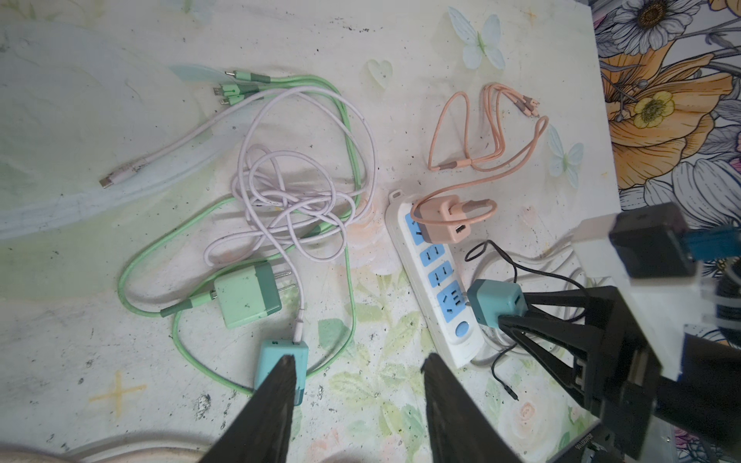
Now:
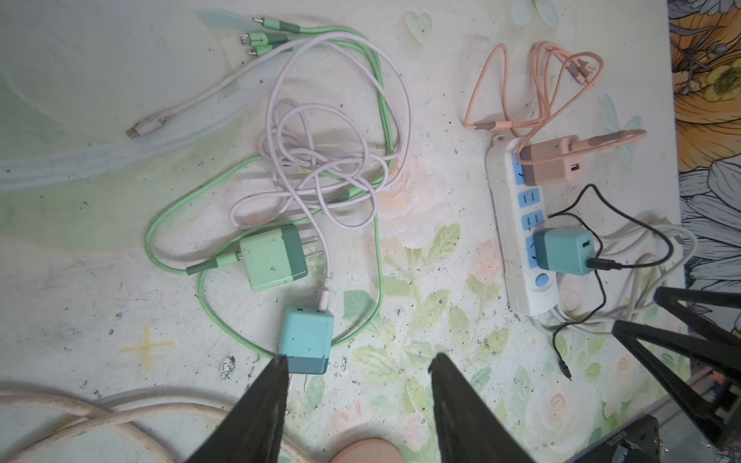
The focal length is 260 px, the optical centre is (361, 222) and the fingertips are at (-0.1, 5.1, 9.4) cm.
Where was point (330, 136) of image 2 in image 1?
[301, 175]
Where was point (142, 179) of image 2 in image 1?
[116, 226]
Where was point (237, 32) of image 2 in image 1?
[211, 84]
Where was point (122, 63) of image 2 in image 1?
[97, 116]
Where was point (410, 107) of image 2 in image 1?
[374, 147]
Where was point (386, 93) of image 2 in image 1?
[352, 134]
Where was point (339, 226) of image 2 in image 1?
[311, 259]
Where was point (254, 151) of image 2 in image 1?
[228, 193]
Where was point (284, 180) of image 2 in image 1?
[256, 220]
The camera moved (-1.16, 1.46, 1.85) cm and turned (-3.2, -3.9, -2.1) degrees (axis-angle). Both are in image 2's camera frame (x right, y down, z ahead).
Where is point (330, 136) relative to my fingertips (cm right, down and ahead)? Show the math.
Match in image 1: (301, 175)
Lens distortion: small, but non-square pixels can throw off triangulation
Depth by eye ~ 24.6 cm
Right of the camera ~ -2.9 cm
Down from the camera ~ -7.6 cm
From the fingertips = (right, down, depth) - fingertips = (-2.9, -7.6, 24.6) - (-0.1, 5.1, 9.4) = (-2.8, -12.7, 15.2) cm
Is that point where the fingertips would close? no
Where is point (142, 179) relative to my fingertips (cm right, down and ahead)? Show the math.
Match in image 1: (116, 226)
Lens distortion: small, but non-square pixels can throw off triangulation
Depth by eye ~ 19.8 cm
Right of the camera ~ -16.6 cm
Down from the camera ~ -3.0 cm
From the fingertips = (right, down, depth) - fingertips = (-16.6, -3.0, 19.8) - (-0.1, 5.1, 9.4) = (-16.5, -8.1, 10.4) cm
Is that point where the fingertips would close? no
